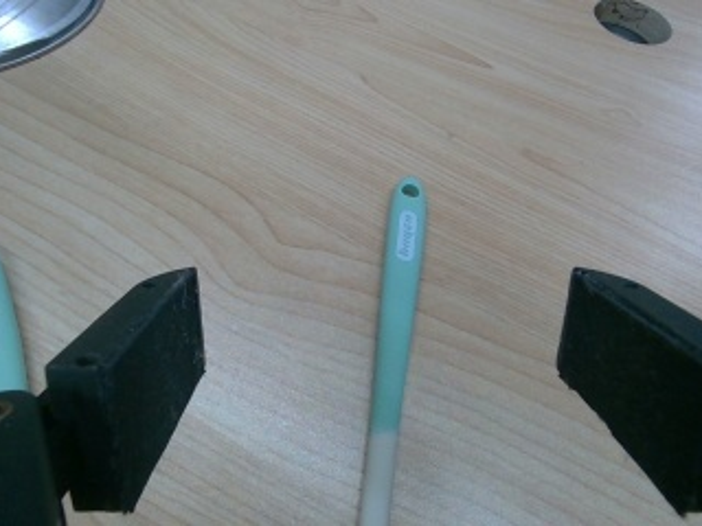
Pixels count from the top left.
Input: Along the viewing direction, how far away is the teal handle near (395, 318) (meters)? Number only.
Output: 0.172
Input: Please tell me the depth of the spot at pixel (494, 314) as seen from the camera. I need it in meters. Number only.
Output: 0.184
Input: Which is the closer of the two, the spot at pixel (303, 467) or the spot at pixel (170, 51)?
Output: spot at pixel (303, 467)
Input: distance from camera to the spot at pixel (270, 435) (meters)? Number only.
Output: 0.152
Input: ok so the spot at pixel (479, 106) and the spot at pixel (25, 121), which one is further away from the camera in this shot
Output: spot at pixel (479, 106)
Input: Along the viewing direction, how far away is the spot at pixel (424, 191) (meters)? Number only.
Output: 0.204
